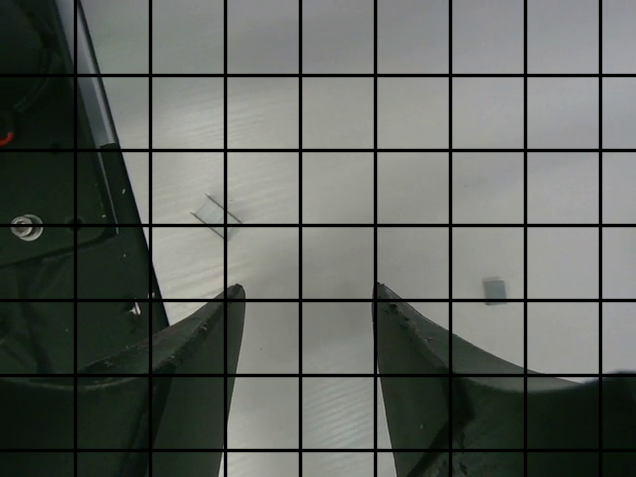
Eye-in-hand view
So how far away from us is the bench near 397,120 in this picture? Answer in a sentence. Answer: Looking through the camera, the bench near 397,120 is about 22.1 centimeters away.
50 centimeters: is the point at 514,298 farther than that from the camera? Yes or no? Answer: no
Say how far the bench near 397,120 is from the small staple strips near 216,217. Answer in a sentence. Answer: The small staple strips near 216,217 lie at a distance from the bench near 397,120 of about 11.5 centimeters.
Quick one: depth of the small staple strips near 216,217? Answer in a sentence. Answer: From where the picture was taken, the small staple strips near 216,217 are about 20.8 centimeters away.
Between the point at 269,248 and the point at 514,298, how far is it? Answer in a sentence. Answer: The distance of the point at 514,298 from the point at 269,248 is about 14.0 centimeters.
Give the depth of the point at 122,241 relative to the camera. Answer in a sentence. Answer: The z-distance from the camera to the point at 122,241 is 20.1 centimeters.
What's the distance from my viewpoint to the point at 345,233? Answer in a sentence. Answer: Along the camera's viewing axis, the point at 345,233 is 21.3 centimeters out.
